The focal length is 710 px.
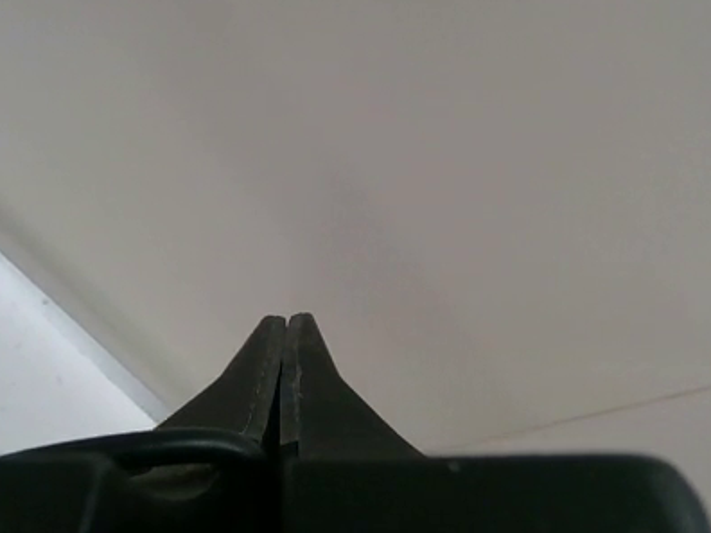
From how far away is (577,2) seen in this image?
39.2 centimetres

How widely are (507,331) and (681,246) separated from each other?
14.3cm

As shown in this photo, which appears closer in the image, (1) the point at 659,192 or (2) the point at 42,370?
(1) the point at 659,192

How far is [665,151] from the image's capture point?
0.447m

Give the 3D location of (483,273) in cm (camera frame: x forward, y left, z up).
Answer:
(53.2, -9.4, -0.5)

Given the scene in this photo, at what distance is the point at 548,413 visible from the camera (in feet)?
2.070

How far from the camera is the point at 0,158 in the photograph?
0.518m

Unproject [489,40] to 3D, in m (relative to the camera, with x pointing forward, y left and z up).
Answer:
(0.412, -0.077, 0.131)

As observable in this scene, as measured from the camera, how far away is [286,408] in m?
0.094

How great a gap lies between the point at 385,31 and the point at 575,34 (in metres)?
0.108

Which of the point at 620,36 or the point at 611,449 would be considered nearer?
the point at 620,36

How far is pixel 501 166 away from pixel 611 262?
0.114 meters

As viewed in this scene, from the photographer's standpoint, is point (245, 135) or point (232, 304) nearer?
point (245, 135)

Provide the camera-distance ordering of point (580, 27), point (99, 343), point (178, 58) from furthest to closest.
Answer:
point (99, 343), point (178, 58), point (580, 27)

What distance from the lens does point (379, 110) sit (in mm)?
451

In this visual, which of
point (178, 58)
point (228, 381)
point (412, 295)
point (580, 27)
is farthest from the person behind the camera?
point (412, 295)

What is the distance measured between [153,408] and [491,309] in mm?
320

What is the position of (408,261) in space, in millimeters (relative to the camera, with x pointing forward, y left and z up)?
(533, -39, 4)

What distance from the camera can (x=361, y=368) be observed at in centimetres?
62.3

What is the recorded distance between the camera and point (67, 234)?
0.561 metres

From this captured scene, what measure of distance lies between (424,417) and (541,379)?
4.51 inches

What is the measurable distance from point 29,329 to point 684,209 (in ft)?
1.625

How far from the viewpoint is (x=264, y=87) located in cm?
45.0
